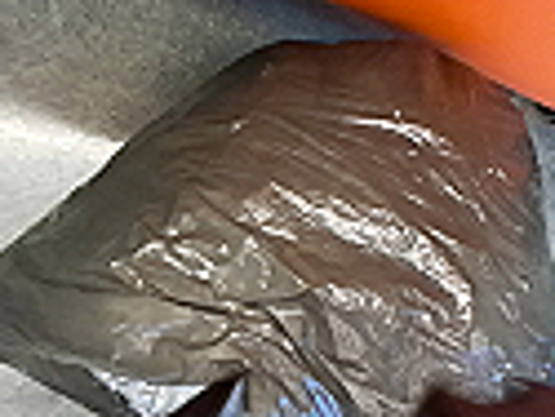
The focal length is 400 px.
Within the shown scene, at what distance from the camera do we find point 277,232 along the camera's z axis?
14.5cm

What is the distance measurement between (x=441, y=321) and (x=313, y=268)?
6.0 centimetres

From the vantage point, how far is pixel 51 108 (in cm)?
29.0

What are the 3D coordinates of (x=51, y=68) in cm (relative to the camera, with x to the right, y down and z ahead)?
(-15.7, -9.7, 29.2)

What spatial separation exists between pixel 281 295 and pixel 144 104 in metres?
0.23

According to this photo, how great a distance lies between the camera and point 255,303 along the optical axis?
0.468ft

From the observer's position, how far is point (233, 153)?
0.521 feet

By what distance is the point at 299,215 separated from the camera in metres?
0.15

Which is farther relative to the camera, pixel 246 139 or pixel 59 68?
pixel 59 68

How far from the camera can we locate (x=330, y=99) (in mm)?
189

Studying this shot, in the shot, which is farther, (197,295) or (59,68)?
(59,68)

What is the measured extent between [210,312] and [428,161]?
11.7cm

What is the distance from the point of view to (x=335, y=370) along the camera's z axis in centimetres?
13.9

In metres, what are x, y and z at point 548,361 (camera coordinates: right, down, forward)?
(0.133, 0.075, 0.188)

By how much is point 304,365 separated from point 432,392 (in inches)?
2.34

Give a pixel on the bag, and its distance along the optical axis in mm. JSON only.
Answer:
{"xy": [366, 224], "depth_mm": 156}

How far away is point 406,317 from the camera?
6.15 inches
